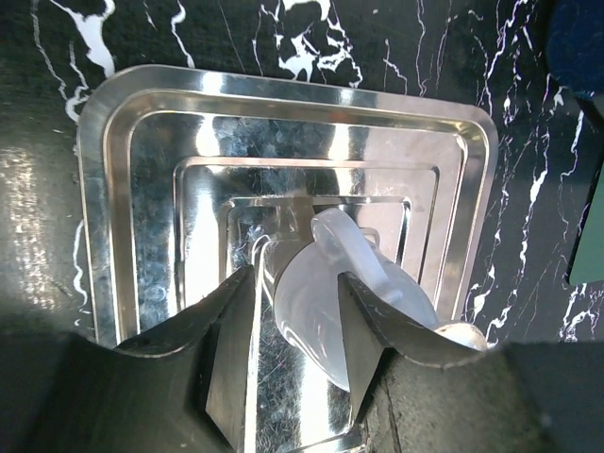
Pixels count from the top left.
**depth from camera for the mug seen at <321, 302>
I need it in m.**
About 0.196 m from the camera.

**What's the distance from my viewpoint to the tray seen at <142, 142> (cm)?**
It's about 17.5 cm away.

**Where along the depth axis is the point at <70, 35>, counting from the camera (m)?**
I'd say 0.153 m.

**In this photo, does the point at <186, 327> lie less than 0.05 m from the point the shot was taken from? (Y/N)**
N

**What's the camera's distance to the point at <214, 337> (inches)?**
About 3.1 in.

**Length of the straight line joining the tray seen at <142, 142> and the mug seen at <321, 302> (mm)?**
About 120 mm apart.

